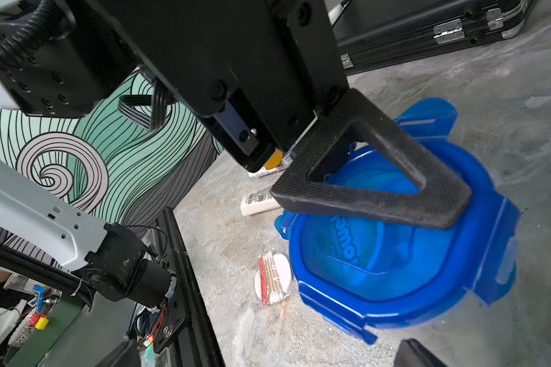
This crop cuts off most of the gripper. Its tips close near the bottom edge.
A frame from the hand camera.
What is the separation between the fingertips and the blue lid at pixel (380, 275)? 5.4 centimetres
